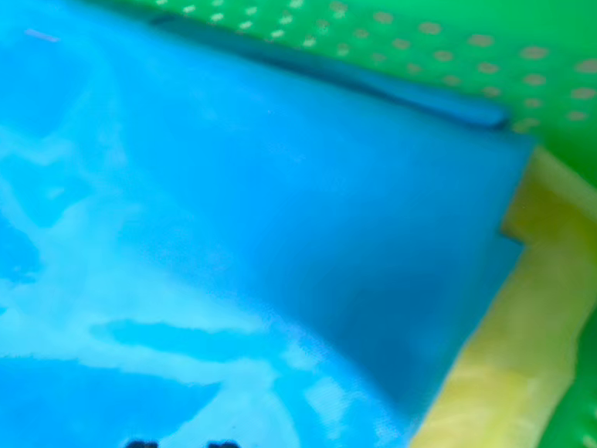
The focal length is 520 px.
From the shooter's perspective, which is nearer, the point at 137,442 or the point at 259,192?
the point at 137,442

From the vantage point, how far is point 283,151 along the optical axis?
12.1 cm

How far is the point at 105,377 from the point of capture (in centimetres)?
13.4

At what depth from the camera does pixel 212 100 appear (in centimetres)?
11.9

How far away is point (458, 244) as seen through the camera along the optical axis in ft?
0.41

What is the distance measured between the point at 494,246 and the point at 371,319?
3.1cm

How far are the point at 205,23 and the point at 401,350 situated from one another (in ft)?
0.28

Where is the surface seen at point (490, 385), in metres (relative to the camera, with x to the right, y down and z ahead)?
(0.045, 0.037, 0.147)

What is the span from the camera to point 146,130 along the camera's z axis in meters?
0.12

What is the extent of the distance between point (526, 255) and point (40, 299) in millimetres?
121

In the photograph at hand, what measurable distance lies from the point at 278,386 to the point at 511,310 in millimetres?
57

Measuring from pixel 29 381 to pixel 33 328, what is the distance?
14 millimetres

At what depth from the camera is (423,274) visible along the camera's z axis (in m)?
0.13

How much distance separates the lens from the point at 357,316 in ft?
0.43

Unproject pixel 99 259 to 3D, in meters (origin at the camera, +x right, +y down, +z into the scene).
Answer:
(-0.052, 0.009, 0.129)

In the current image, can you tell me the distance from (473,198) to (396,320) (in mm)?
31

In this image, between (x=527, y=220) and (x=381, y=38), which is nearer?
(x=381, y=38)

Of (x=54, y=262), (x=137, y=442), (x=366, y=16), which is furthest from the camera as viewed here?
(x=54, y=262)

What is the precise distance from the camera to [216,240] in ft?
0.41

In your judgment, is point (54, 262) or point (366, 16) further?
point (54, 262)

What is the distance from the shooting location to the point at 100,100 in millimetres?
122

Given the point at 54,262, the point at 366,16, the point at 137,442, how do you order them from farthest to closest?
the point at 54,262, the point at 366,16, the point at 137,442

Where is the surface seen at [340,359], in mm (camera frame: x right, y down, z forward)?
(8, 30, 133)
